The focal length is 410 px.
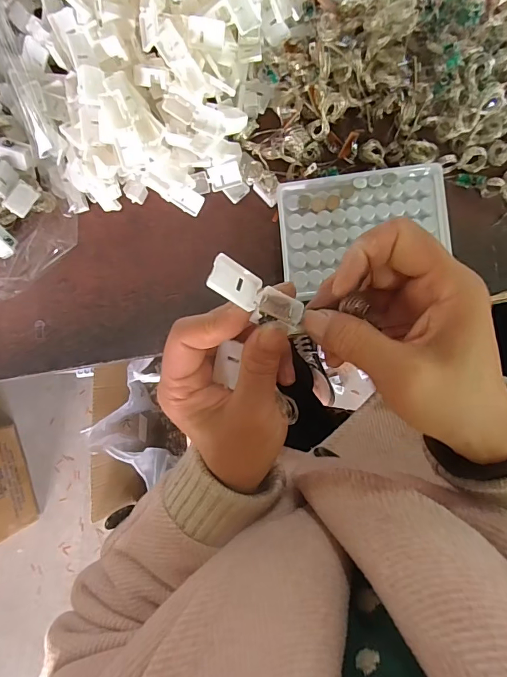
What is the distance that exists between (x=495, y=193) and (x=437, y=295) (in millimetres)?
214

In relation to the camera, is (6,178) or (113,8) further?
(6,178)

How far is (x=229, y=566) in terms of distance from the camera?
0.774 ft

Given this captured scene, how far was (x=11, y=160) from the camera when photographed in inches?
13.71

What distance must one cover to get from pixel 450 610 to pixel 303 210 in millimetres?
276

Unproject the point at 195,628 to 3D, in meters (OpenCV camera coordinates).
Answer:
(-0.029, 0.148, 0.208)

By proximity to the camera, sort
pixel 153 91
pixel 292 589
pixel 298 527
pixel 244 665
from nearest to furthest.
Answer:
1. pixel 244 665
2. pixel 292 589
3. pixel 298 527
4. pixel 153 91

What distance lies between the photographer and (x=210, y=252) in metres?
0.370

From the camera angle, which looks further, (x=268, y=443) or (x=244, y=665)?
(x=268, y=443)

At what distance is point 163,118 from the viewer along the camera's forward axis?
0.354m

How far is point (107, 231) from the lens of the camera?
15.04 inches

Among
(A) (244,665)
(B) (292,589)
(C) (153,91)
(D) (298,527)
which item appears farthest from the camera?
(C) (153,91)

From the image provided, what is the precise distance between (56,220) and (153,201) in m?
0.090

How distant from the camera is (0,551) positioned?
1123 millimetres

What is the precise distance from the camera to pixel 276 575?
0.722 feet

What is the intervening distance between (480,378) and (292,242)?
18.9 cm

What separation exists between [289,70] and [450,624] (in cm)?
38.3

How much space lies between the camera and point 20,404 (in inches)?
44.89

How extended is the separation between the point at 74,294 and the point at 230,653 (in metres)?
0.308

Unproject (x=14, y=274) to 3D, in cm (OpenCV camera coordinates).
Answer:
(-20.5, -5.5, 35.0)

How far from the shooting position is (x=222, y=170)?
35.5 cm

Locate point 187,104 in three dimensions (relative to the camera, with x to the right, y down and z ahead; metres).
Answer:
(-0.054, -0.193, 0.337)
